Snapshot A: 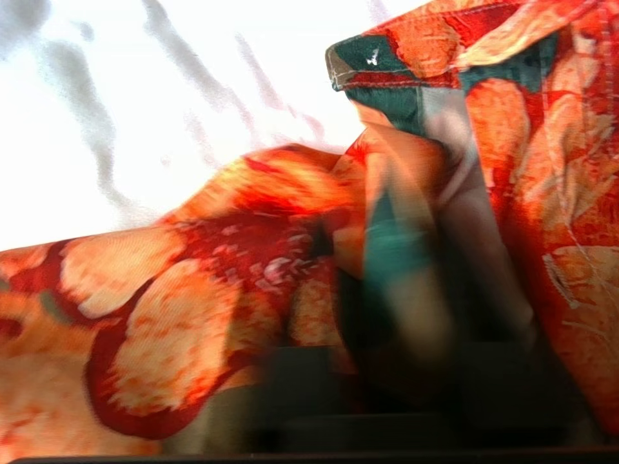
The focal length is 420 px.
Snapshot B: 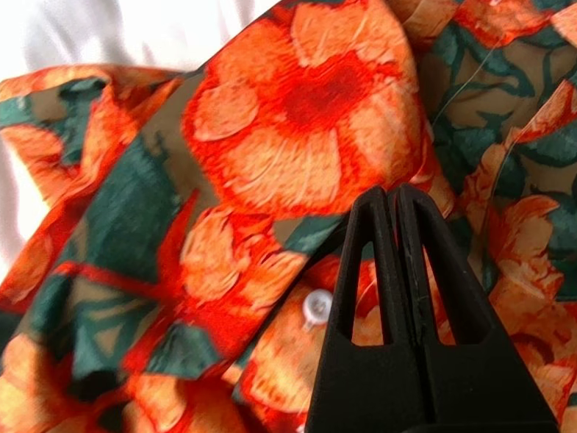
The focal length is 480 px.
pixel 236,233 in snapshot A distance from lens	5.0 inches.
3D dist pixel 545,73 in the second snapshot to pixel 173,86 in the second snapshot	7.1 inches.
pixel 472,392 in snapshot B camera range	2.8 inches.
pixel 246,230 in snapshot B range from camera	7.8 inches.
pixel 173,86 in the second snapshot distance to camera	8.8 inches.
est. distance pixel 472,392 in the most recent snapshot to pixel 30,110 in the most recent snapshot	8.4 inches.
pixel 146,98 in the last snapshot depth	8.6 inches.
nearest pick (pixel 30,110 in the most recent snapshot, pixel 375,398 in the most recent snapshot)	Pixel 375,398 in the most recent snapshot.
